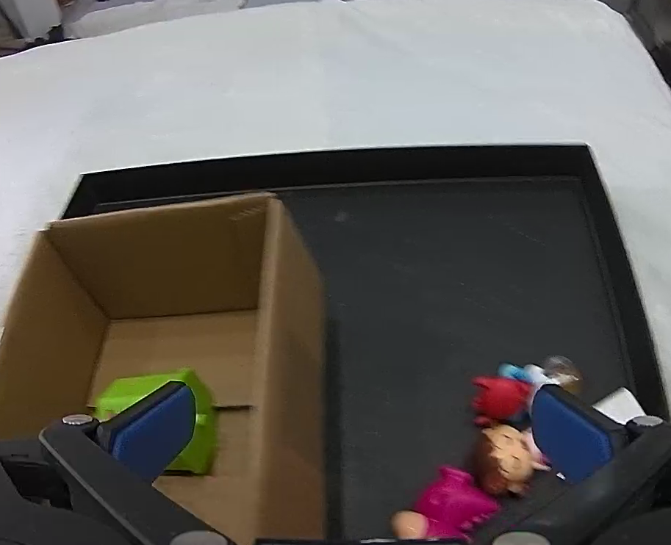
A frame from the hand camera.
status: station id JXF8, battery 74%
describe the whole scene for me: a black tray with a raised rim sits on a white-covered surface, with an open cardboard box on the left holding a bright green object. on the right there's a cluster of small colorful toys, including a red one, a magenta one and a figure with brown hair. two dark gripper fingers with blue pads reach in from the bottom.
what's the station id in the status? it's JXF8
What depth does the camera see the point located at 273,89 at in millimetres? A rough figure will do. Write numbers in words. Five hundred twenty-nine millimetres.
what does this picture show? a gripper's view of a black tray with an open cardboard box on one side and a small pile of colorful toys on the other.
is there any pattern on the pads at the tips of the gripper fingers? no, the pads look plain blue with no obvious pattern.
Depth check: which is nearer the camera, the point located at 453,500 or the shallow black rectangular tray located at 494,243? The point located at 453,500.
